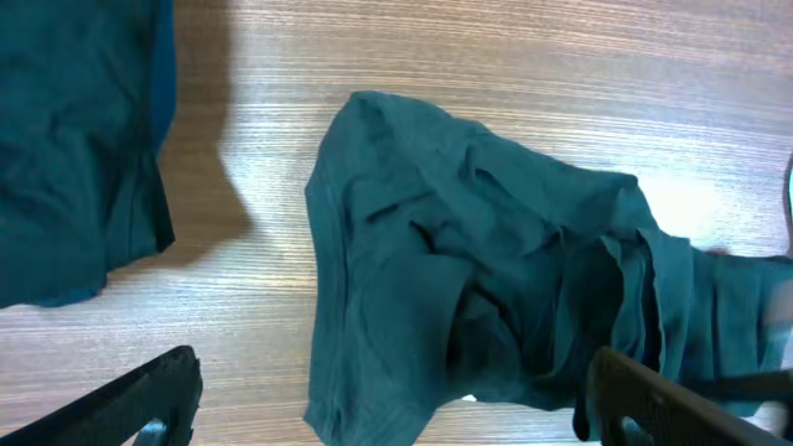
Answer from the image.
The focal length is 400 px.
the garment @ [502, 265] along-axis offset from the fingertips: 17.8 cm
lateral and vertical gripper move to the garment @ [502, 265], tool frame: 7.7 cm to the right / 8.3 cm down
